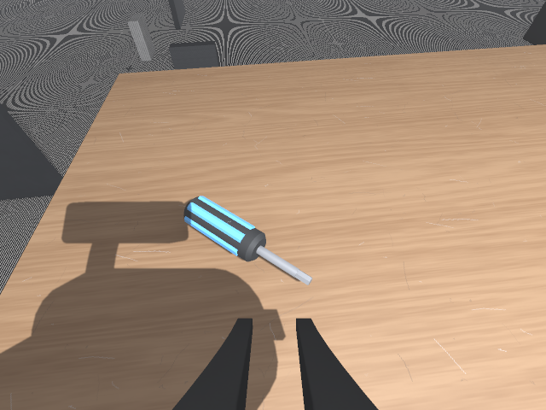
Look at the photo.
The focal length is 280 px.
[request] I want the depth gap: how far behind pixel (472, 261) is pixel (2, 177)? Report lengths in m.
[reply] 0.969
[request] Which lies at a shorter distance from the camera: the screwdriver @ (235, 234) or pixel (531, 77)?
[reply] screwdriver @ (235, 234)
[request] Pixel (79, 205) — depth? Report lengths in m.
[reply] 0.241
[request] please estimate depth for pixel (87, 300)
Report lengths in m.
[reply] 0.186
